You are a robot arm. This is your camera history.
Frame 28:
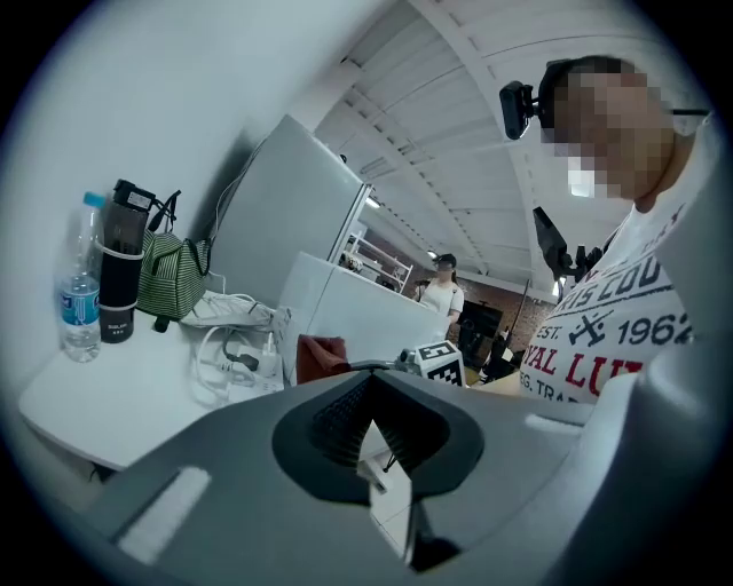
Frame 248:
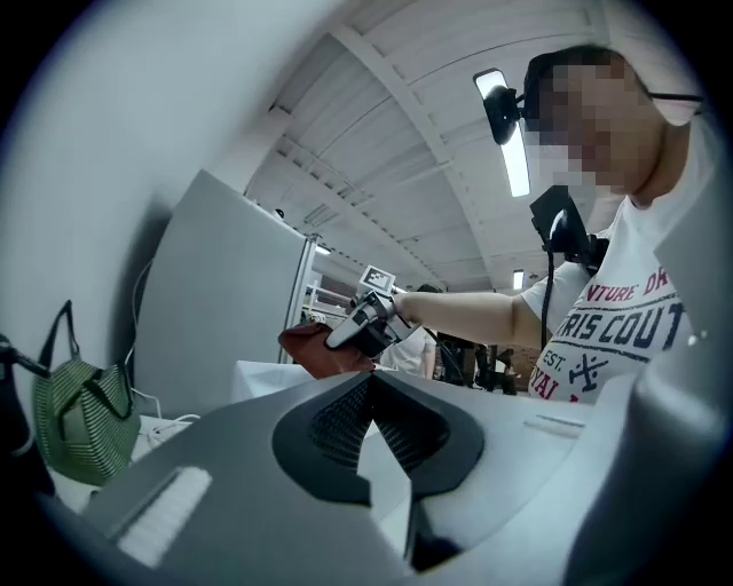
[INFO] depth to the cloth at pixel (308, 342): 0.27 m
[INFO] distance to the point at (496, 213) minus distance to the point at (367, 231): -0.84 m
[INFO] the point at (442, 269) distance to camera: 4.21 m
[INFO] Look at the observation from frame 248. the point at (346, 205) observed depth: 2.45 m
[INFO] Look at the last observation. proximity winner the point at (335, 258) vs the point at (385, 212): the point at (385, 212)
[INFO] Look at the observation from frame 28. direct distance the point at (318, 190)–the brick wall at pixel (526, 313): 5.01 m
